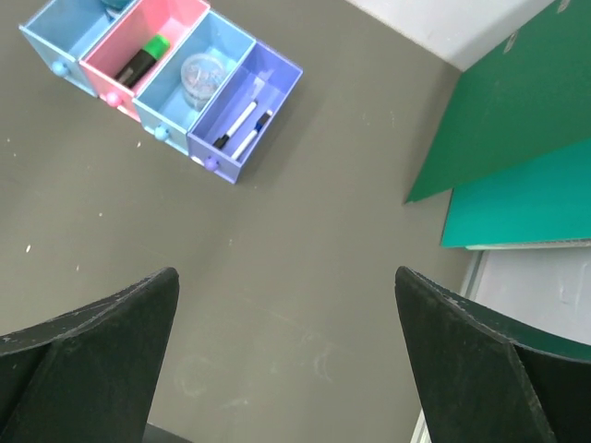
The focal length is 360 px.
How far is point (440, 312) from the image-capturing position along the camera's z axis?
0.10 metres

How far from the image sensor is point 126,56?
1.611 feet

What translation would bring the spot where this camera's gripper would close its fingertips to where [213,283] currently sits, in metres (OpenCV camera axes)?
(-0.104, 0.058, 0.329)

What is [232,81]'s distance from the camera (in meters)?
0.48

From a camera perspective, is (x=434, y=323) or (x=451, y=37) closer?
(x=434, y=323)

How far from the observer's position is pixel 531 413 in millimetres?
65

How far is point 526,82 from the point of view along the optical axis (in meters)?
0.42

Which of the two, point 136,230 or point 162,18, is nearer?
point 136,230

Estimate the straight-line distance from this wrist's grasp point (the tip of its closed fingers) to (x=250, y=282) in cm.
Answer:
35.0

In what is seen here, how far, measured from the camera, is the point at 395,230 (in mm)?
552

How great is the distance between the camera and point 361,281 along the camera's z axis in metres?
0.52

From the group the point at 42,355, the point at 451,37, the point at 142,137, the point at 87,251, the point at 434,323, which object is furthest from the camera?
the point at 451,37

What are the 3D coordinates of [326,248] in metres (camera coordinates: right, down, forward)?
(0.045, 0.035, 0.522)

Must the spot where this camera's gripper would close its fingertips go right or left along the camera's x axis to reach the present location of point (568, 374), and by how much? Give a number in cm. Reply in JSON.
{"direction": "right", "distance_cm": 4.7}

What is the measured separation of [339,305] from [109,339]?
1.445 feet

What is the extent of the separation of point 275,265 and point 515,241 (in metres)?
0.31

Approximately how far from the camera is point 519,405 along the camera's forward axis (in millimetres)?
68

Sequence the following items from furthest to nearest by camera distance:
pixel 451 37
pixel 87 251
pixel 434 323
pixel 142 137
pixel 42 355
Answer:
pixel 451 37
pixel 142 137
pixel 87 251
pixel 434 323
pixel 42 355

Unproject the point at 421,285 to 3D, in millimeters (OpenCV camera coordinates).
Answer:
(42, 20, 120)

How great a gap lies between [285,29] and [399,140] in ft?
0.84

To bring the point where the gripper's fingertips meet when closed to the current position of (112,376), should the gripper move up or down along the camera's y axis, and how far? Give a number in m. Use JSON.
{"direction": "down", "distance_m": 0.019}

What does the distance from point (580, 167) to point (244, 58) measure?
0.43m

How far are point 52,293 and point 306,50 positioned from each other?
0.50m

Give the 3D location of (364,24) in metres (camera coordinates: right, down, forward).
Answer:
(0.118, -0.343, 0.615)

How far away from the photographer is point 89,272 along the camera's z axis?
448mm

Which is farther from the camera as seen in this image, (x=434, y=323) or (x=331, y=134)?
(x=331, y=134)

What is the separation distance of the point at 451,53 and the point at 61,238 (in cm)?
67.0
